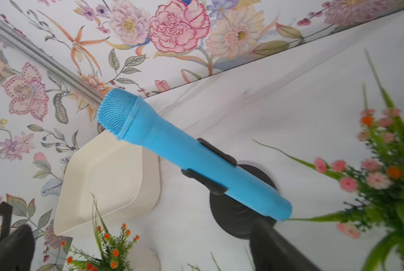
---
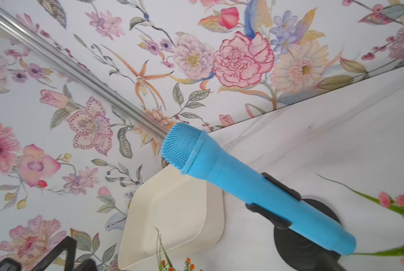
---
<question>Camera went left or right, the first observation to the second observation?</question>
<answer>left</answer>
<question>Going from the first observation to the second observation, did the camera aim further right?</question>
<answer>no</answer>
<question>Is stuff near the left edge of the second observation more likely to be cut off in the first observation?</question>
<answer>yes</answer>
